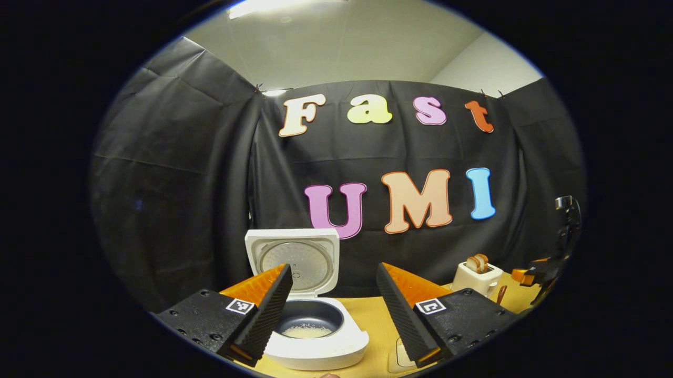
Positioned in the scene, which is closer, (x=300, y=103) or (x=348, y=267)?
(x=348, y=267)

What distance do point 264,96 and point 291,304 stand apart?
1.375 metres

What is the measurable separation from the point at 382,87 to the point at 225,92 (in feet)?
2.926

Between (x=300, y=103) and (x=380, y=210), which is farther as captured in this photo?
(x=300, y=103)

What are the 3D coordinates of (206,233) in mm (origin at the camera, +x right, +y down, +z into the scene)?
(-513, 194, 507)

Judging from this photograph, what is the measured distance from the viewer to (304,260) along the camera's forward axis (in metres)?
0.412

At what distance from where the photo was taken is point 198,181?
1.626 ft

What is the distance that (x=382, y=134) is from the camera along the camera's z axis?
0.767 meters

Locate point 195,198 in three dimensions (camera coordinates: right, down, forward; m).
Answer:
(-0.529, 0.033, 0.476)

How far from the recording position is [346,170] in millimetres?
788

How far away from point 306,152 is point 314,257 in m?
0.626

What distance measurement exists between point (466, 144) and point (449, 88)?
47.7 centimetres

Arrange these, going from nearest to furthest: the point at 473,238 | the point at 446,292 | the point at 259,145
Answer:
the point at 446,292 → the point at 473,238 → the point at 259,145

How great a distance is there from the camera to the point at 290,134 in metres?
0.896

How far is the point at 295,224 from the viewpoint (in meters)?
0.821

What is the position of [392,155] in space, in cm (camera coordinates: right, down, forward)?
(26.6, -18.5, 73.9)

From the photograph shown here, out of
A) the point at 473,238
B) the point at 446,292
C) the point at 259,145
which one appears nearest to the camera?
the point at 446,292

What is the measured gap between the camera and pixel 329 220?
791 mm

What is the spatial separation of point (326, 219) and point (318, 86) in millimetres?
965

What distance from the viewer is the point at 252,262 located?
374mm

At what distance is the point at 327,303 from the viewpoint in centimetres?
38.9

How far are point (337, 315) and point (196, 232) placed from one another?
576 millimetres
